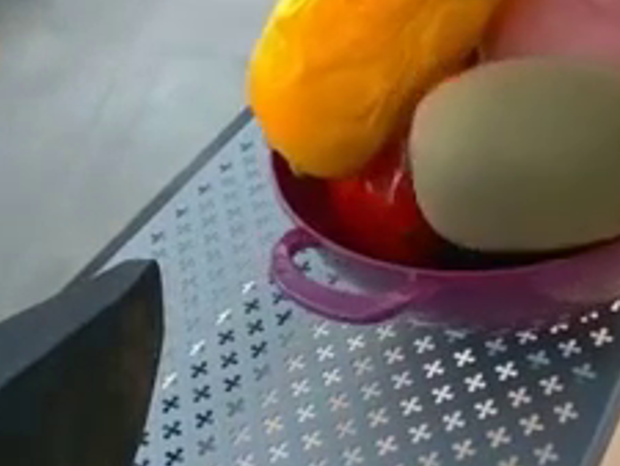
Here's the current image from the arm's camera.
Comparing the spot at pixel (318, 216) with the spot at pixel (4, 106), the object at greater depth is the spot at pixel (4, 106).
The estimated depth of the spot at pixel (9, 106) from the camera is two hundred fifty-eight centimetres.
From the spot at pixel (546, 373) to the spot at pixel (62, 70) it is two hundred fifty-four centimetres.
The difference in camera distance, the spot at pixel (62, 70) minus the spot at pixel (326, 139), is two hundred thirty-nine centimetres.
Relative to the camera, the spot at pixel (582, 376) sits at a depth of twenty-nine centimetres.
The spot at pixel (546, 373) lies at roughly twenty-nine centimetres from the camera.
